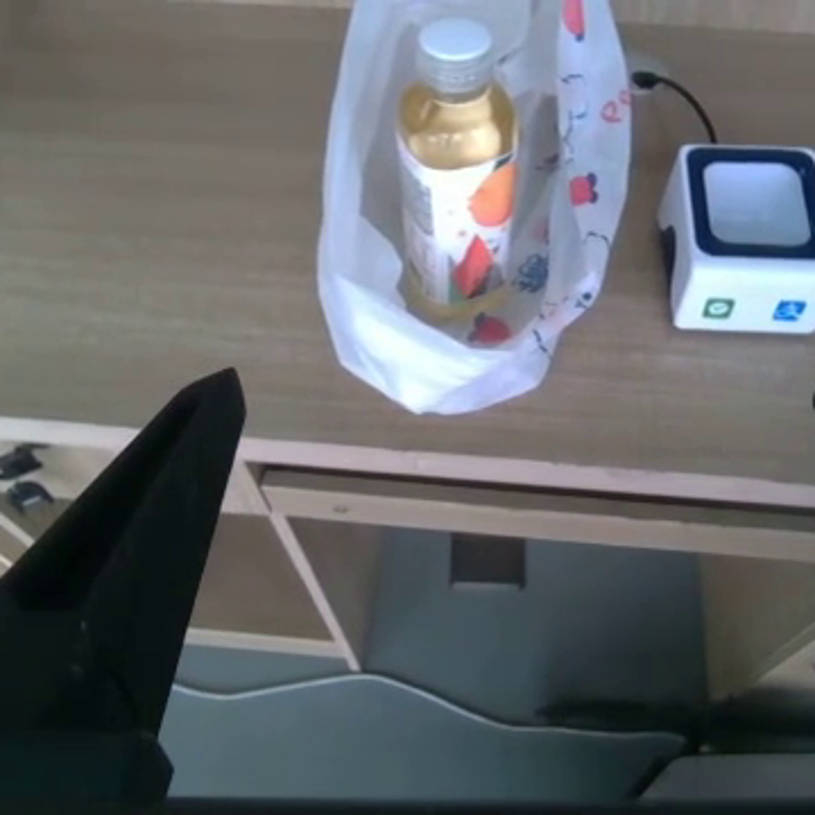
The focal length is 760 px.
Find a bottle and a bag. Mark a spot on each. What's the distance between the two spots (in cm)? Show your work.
Bottle: pixel (453, 109), depth ≈ 38.7 cm
Bag: pixel (444, 370), depth ≈ 39.9 cm
Difference in the image plane ≈ 13.3 cm
Depth difference = 39.9 - 38.7 = 1.2 cm
Total distance = √(difference in the image plane² + depth difference²) = √(13.3² + 1.2²) = 13.4 cm
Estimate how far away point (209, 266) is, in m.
0.533
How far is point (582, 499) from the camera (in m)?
0.525
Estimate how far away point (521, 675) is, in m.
1.083
